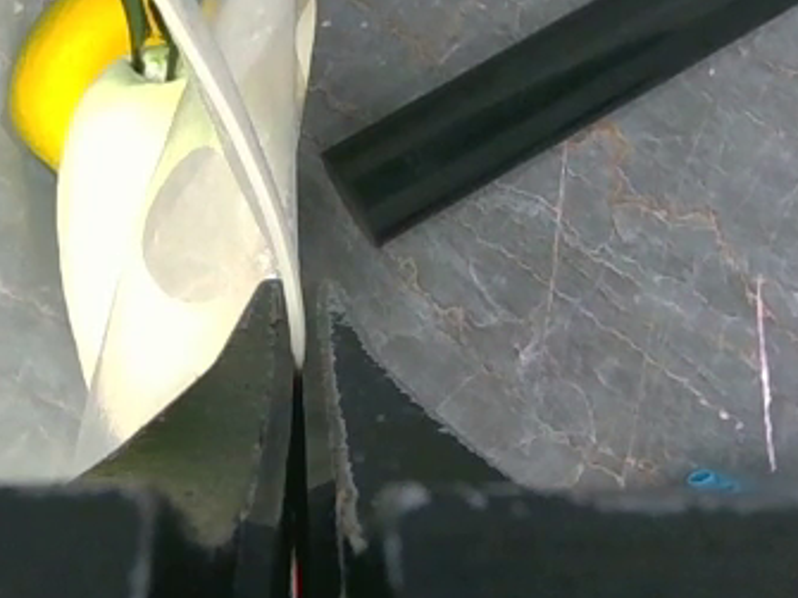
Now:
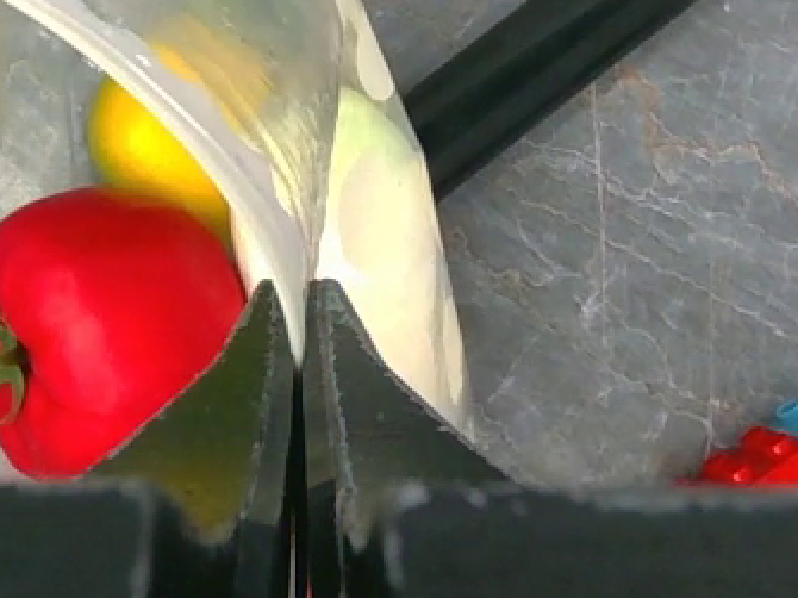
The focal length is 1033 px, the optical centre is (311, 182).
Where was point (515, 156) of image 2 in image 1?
[481, 194]
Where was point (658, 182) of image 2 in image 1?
[614, 238]
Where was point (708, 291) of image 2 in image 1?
[643, 353]
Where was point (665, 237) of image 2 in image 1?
[612, 294]
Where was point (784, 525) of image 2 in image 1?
on the gripper
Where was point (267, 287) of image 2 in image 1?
on the gripper
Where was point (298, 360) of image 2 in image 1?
on the gripper
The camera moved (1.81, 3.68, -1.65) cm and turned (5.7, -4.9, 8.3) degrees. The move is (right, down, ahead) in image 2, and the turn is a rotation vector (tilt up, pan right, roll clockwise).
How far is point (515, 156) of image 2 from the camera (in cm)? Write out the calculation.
Match in image 1: (481, 194)
Lens distortion: small
Without the rotation = (481, 194) rotated by (-5.7, 4.9, -8.3) degrees = (582, 266)
Shift in y = 266 - 156 = 110 px
Pixels from centre = 266 - 182 = 84 px
Depth = (focal length * move down - pixels from centre * move ahead) / shift = (1033 * 3.68 - 84 * (-1.65)) / 110 = (3801.44 - (-138.6)) / 110 = 3940.04 / 110 = 35.8 cm
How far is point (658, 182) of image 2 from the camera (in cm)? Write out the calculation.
Match in image 1: (614, 238)
Lens distortion: small
Without the rotation = (614, 238) rotated by (-5.7, 4.9, -8.3) degrees = (728, 292)
Shift in y = 292 - 182 = 110 px
Pixels from centre = 292 - 182 = 110 px
Depth = (focal length * move down - pixels from centre * move ahead) / shift = (1033 * 3.68 - 110 * (-1.65)) / 110 = (3801.44 - (-181.5)) / 110 = 3982.94 / 110 = 36.2 cm
